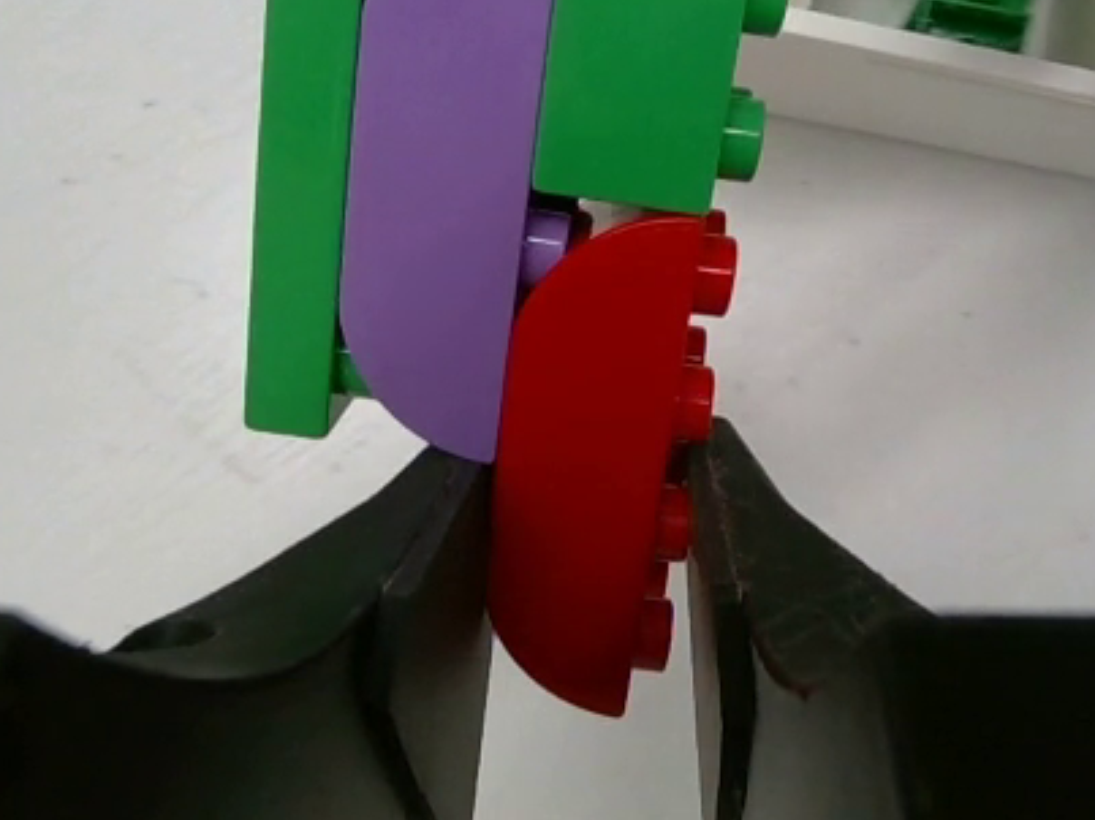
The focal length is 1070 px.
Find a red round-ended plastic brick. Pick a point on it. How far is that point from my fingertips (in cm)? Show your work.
Where the fingertips would meet: at (596, 440), depth ~ 14.9 cm
Red round-ended plastic brick: at (609, 384), depth ~ 12.0 cm
Forward = object depth - fingertip depth = 12.0 - 14.9 = -2.9 cm
Right of the fingertips ~ 0.3 cm
Down from the fingertips ~ -1.0 cm
Straight-line distance = sqrt(forward**2 + right**2 + down**2) = sqrt((-2.9)**2 + 0.3**2 + (-1.0)**2) = 3.1 cm
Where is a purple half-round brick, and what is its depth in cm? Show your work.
Location: (457, 4)
Edges: (354, 148), (530, 169)
Size in the image = sqrt((530 - 354)**2 + (169 - 148)**2) = 177 px
Actual size ~ 1.9 cm
Distance from the camera = focal length * actual size / size in the image = 1070 * 1.9 / 177 = 11.5 cm
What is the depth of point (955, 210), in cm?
35.6
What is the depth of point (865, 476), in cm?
34.7
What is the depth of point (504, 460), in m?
0.123
